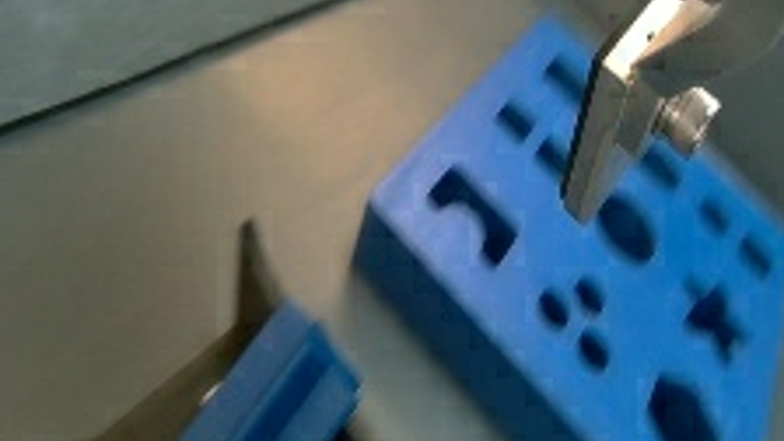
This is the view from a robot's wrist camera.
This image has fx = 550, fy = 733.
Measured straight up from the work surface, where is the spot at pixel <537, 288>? 49mm
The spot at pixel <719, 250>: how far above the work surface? 49mm
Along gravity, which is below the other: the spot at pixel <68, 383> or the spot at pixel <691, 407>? the spot at pixel <68, 383>
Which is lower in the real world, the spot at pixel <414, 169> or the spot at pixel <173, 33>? the spot at pixel <173, 33>
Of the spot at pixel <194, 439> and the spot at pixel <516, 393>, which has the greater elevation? the spot at pixel <194, 439>
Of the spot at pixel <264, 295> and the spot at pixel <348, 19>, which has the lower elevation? the spot at pixel <348, 19>
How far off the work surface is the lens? 282mm
